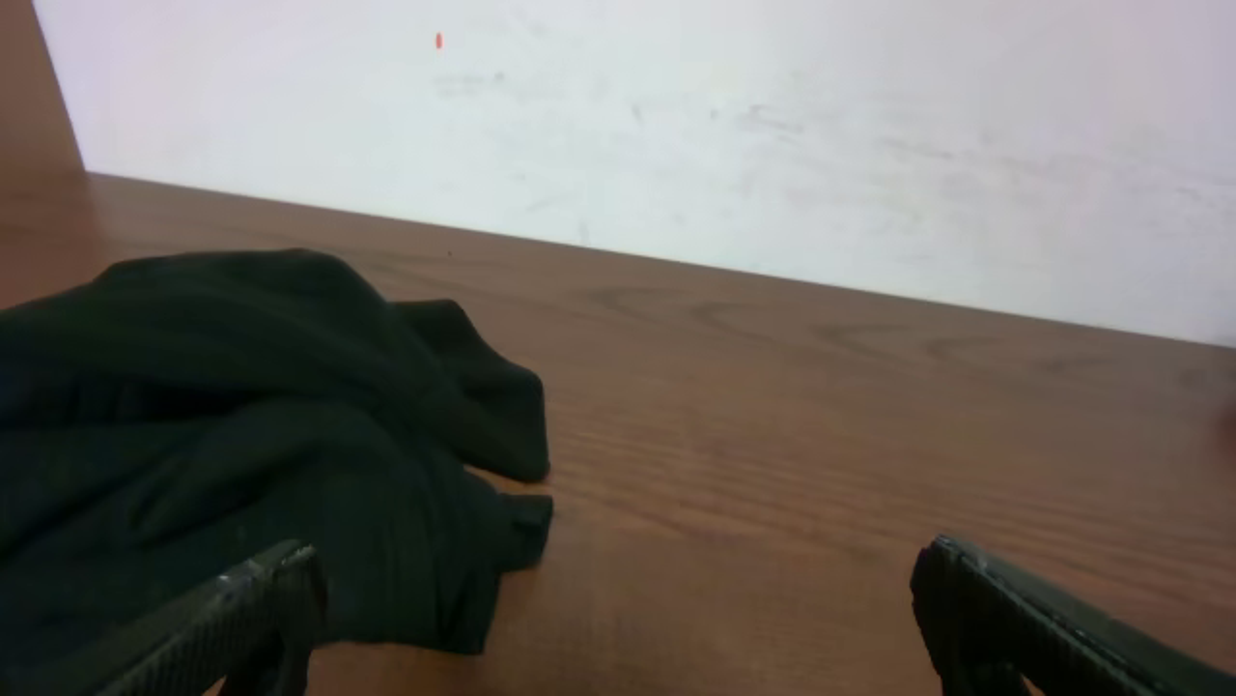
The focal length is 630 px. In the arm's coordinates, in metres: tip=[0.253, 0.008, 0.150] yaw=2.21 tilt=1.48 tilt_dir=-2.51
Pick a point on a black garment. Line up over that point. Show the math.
Black garment: at (246, 406)
Spot straight below the gripper: below the picture
Gap right in the picture ≈ -0.155 m
Gap up in the picture ≈ 0.165 m
Picture right, in the arm's axes = (cos(yaw), sin(yaw)) = (cos(2.21), sin(2.21)) = (-0.597, 0.803)
Picture up, in the arm's axes = (-sin(yaw), cos(yaw)) = (-0.803, -0.597)
Move = gap right × picture right + gap up × picture up = -0.155 × (-0.597, 0.803) + 0.165 × (-0.803, -0.597) = (-0.040, -0.223) m
New position = tip + move = (0.253, 0.008) + (-0.040, -0.223) = (0.213, -0.215) m
Distance to move = √((-0.040)² + (-0.223)²) = 0.227 m
Lined up before the move (within 0.02 m)? 0.227 ≥ 0.02, so no
